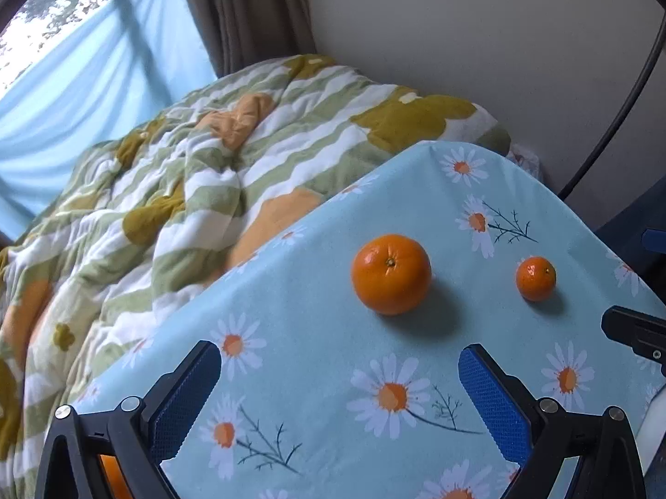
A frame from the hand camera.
A grasp on the orange fruit at x=390, y=271 requires a jaw opening of about 0.06 metres.
In this image, the depth of the orange fruit at x=390, y=271 is roughly 0.18 metres.
